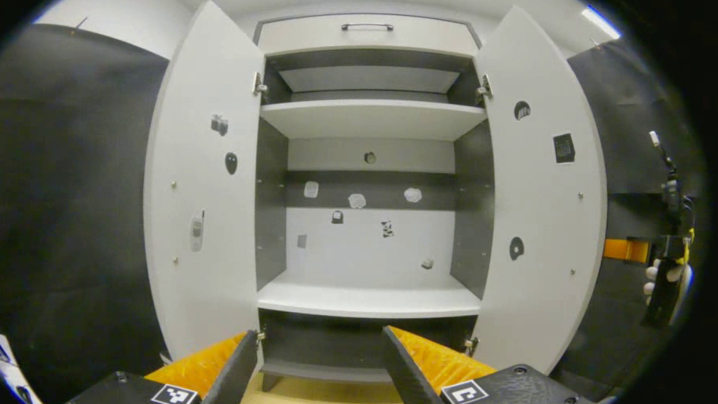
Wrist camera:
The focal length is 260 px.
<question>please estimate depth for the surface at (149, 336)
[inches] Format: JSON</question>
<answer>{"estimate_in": 24.5}</answer>
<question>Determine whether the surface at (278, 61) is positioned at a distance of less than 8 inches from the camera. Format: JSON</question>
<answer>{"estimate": false}</answer>
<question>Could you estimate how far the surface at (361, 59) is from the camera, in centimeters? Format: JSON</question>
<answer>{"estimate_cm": 48.7}</answer>
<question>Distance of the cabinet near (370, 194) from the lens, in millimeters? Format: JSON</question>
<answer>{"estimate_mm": 698}</answer>
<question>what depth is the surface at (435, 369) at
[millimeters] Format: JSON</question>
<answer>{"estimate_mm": 93}</answer>
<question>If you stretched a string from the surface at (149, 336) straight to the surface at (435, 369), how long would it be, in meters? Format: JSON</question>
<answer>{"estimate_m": 1.153}</answer>
